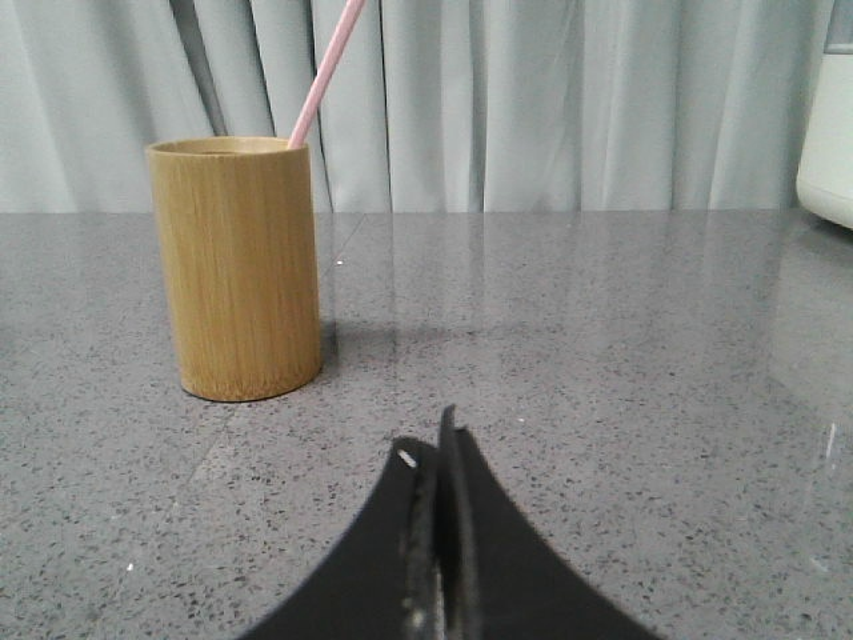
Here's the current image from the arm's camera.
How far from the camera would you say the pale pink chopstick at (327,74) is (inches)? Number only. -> 13.0
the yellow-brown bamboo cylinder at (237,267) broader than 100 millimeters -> no
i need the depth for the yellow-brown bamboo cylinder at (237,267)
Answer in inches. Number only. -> 12.8
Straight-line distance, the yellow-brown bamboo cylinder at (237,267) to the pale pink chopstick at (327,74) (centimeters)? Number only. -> 10.7
